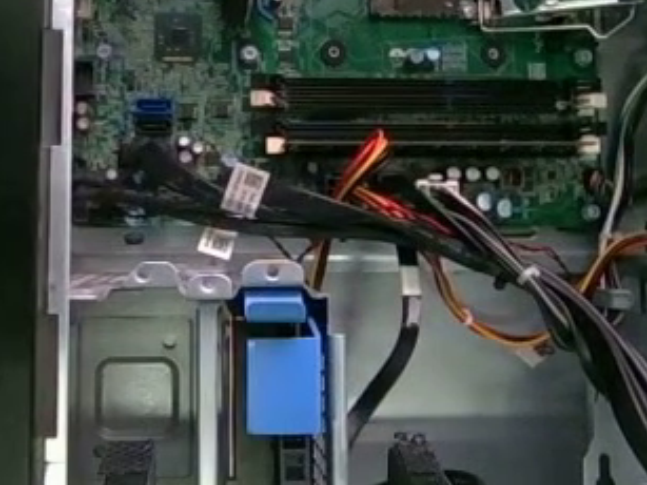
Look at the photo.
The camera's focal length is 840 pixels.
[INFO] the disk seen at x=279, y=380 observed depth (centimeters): 23.8
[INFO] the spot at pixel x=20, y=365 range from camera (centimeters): 21.0
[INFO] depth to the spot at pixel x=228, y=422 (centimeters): 24.0
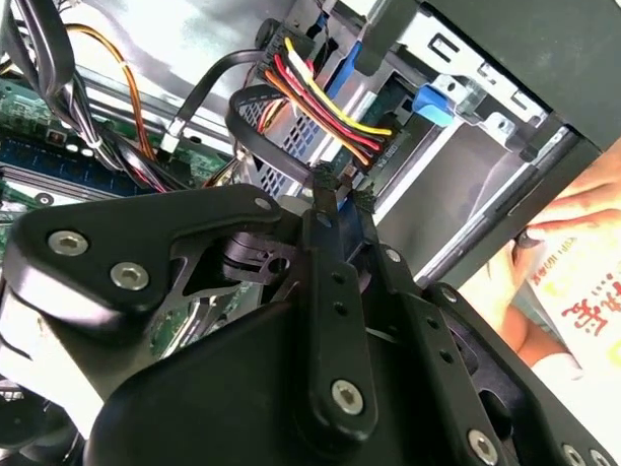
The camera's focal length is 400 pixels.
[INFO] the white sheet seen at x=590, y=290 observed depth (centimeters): 59.6
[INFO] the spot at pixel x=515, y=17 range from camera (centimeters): 12.9
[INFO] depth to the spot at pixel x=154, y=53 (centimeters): 26.1
